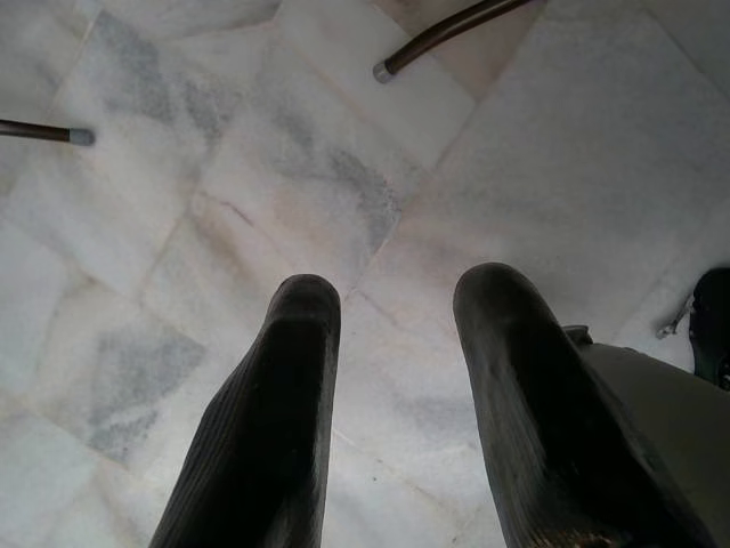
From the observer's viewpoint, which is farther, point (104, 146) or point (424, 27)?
point (104, 146)

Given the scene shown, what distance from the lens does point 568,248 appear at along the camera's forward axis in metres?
0.60

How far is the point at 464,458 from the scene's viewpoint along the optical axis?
64.4 centimetres

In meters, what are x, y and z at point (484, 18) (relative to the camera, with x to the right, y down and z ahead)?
(0.145, -0.318, 0.580)

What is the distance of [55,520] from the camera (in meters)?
0.77

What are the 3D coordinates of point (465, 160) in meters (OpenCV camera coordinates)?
(0.128, -0.149, 0.613)

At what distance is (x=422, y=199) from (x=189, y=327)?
388 mm

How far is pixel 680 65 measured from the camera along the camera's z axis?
1.874 ft

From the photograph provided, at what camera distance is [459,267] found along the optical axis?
2.050 ft

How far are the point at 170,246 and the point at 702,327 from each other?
72.2cm

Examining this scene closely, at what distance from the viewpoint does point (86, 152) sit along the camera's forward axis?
0.71 metres

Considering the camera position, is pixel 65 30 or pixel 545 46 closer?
pixel 545 46

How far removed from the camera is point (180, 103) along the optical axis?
67.3 centimetres

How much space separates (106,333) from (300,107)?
453 mm

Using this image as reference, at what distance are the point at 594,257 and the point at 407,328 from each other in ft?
0.85

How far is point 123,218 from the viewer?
27.63 inches

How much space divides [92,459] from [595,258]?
80.7cm

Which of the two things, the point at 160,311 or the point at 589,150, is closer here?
the point at 589,150

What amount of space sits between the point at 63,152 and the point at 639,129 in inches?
31.96

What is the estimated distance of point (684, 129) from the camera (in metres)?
0.57

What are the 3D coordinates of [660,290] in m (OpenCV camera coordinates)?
(0.371, 0.020, 0.590)
